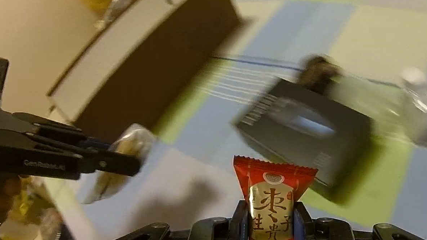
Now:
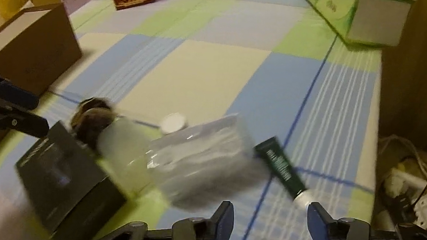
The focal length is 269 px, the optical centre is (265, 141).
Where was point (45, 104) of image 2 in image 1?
[217, 69]
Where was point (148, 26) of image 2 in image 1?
out of view
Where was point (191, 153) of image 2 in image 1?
out of view
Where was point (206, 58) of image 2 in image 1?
[387, 21]
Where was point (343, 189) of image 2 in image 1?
out of view
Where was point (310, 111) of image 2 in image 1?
out of view
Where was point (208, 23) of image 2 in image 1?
out of view
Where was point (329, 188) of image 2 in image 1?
out of view
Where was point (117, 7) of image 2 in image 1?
out of view
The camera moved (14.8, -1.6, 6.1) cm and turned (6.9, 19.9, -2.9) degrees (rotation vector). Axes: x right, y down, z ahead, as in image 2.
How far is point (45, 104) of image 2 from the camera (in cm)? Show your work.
Same point in image 1: (217, 69)
Lens distortion: too large to triangulate
Estimated depth ~ 33.1 cm
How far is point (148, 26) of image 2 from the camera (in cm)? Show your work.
Same point in image 1: out of view, so can't triangulate
Estimated depth ~ 45.2 cm
